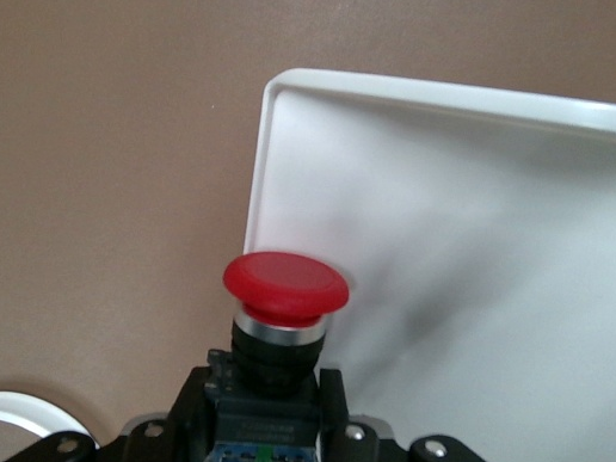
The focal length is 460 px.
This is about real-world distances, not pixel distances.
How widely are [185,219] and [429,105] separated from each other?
0.217 meters

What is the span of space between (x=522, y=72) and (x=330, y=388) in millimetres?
226

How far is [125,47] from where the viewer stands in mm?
290

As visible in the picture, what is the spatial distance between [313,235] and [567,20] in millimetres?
198

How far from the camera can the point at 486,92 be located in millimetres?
116

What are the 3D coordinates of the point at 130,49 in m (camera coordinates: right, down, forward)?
(-0.113, -0.116, 0.290)

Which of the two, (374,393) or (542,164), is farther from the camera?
(374,393)

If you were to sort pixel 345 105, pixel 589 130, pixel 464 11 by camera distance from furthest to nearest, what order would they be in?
pixel 464 11, pixel 345 105, pixel 589 130

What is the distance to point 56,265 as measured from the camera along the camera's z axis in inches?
13.29

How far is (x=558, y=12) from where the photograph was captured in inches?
10.26

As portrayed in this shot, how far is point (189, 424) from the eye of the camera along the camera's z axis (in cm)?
12.4

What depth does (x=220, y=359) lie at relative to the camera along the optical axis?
0.152m

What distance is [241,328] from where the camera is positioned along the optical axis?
5.55 inches

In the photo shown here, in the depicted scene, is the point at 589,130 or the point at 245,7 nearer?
the point at 589,130

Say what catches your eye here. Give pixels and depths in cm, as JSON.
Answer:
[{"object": "button", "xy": [285, 299], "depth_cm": 13.5}]

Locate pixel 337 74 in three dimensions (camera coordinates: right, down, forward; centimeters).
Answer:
(1.0, -5.5, 16.1)

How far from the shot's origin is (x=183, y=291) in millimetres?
332

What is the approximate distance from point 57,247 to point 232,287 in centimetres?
24.9
